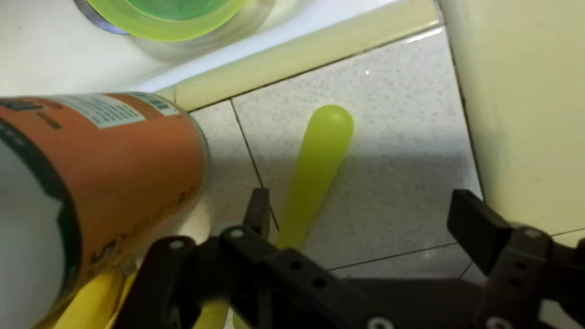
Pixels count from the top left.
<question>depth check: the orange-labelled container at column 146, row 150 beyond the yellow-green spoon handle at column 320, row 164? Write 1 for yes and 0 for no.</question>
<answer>0</answer>
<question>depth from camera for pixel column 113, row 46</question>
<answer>35.4cm from the camera.</answer>
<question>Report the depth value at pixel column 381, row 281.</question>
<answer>Maybe 9.5cm.</answer>
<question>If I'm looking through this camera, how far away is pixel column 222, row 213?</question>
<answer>19.2cm or so.</answer>
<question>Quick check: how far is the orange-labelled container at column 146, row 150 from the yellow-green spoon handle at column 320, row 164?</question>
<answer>roughly 8.2cm</answer>
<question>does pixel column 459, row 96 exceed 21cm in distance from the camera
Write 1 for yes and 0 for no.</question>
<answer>0</answer>
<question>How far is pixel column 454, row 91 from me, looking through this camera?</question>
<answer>It's about 15.6cm away.</answer>
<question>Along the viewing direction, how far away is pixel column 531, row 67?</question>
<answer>About 14.3cm from the camera.</answer>
